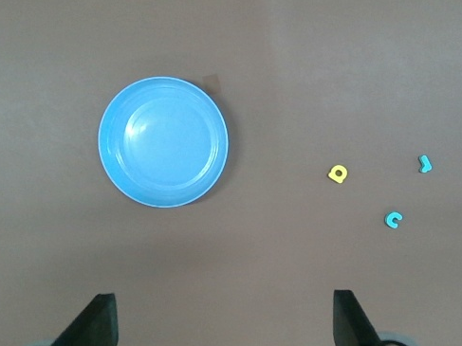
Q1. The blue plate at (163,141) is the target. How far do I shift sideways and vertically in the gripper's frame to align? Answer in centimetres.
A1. Shift 12.6 cm to the left and 5.7 cm up.

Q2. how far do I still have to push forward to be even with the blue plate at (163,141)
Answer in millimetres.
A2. The blue plate at (163,141): 417 mm.

